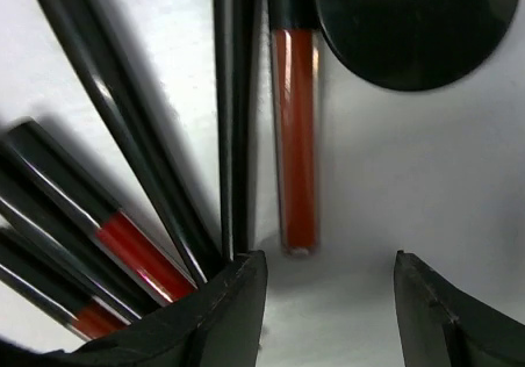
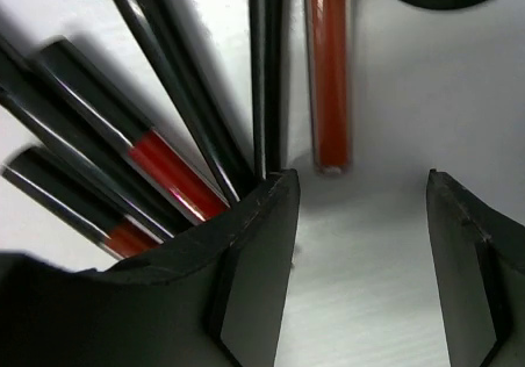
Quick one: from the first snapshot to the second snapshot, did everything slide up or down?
up
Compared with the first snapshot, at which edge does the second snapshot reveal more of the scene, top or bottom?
bottom
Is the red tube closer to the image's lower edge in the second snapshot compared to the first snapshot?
no
